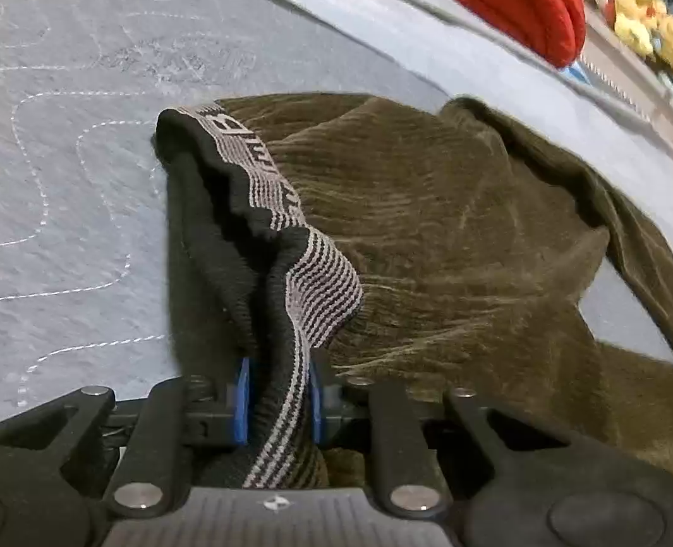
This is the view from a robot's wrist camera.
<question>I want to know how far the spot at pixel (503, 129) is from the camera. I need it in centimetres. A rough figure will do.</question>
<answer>51 centimetres.</answer>
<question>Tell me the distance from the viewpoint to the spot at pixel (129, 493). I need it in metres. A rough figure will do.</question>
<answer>0.06 metres.</answer>
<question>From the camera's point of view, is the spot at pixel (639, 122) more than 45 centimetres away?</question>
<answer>Yes.</answer>
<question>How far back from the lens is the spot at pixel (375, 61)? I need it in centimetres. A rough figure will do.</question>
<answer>49 centimetres.</answer>
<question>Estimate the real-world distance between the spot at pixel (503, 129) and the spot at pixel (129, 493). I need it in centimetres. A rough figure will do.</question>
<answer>53 centimetres.</answer>
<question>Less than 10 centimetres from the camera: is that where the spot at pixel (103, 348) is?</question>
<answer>No.</answer>
